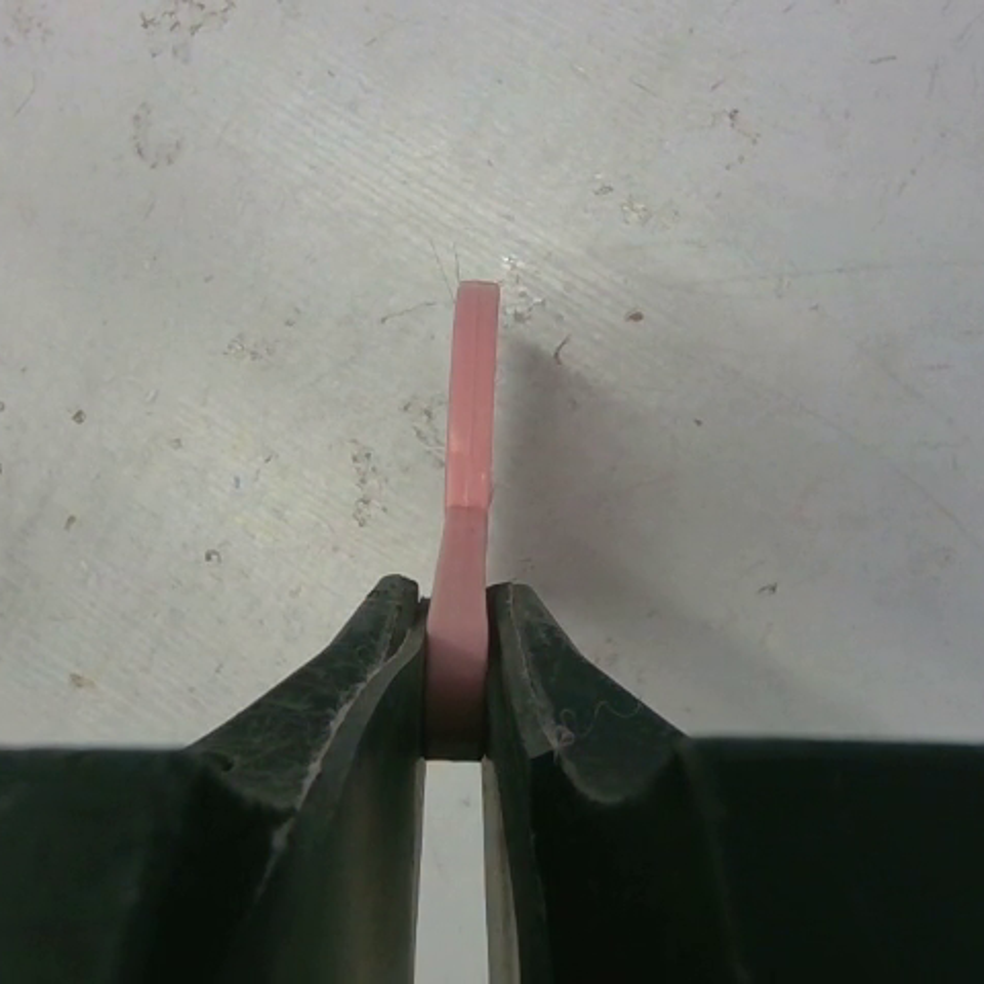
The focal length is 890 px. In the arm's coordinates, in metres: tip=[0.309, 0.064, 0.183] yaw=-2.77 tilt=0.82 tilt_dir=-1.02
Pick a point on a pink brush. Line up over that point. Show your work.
Pink brush: at (456, 657)
Spot straight below the gripper: (453, 599)
Error right in the image ≈ 0.005 m
Error up in the image ≈ -0.003 m
Image right, in the arm's axes = (cos(yaw), sin(yaw)) = (cos(-2.77), sin(-2.77)) = (-0.932, -0.363)
Image up, in the arm's axes = (-sin(yaw), cos(yaw)) = (0.363, -0.932)
Move = error right × image right + error up × image up = 0.005 × (-0.932, -0.363) + (-0.003) × (0.363, -0.932) = (-0.006, 0.001) m
Target = tip + move = (0.309, 0.064) + (-0.006, 0.001) = (0.303, 0.065) m
Distance to move = √((-0.006)² + 0.001²) = 0.006 m
Lined up already (within 0.02 m)? 0.006 < 0.02, so yes
